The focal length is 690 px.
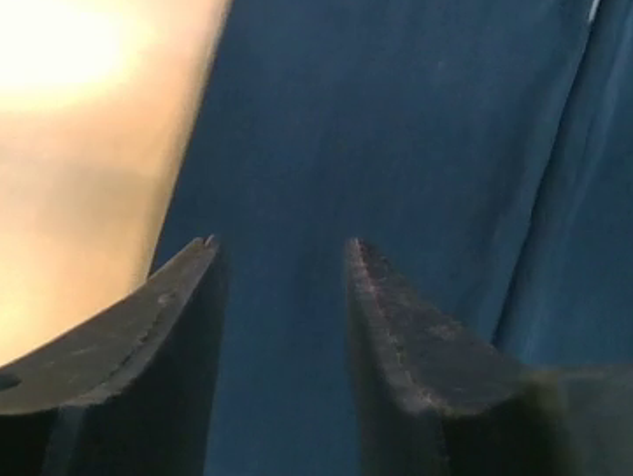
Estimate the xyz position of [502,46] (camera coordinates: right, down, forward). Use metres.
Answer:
(0.065, -0.067, 0.234)

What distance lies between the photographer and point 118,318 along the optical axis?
0.325 ft

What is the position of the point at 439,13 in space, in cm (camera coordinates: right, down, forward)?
(4.2, -7.6, 22.7)

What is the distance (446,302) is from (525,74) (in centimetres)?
8.5

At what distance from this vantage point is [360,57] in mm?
223

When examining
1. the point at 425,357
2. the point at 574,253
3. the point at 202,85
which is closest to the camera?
the point at 425,357

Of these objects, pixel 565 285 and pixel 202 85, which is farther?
pixel 565 285

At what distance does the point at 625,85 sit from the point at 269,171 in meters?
0.136

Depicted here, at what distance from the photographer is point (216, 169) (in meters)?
0.219

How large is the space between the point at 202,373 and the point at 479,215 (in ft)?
0.461

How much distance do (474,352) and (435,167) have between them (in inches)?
6.18

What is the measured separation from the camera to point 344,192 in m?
0.231

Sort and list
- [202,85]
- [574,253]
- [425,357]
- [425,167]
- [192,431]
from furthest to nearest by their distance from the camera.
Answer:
[574,253], [425,167], [202,85], [192,431], [425,357]

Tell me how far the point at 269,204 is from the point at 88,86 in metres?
0.068

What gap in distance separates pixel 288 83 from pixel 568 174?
11.0 cm

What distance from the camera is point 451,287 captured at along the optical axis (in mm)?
248

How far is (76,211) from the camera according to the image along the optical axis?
21.4 centimetres

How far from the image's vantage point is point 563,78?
0.242 meters

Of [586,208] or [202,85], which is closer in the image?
[202,85]

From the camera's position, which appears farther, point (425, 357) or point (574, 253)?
point (574, 253)

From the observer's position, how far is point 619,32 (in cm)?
24.4

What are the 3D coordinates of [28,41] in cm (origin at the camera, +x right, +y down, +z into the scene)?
(-8.6, -5.9, 20.0)

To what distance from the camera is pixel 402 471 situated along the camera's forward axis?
0.078 m
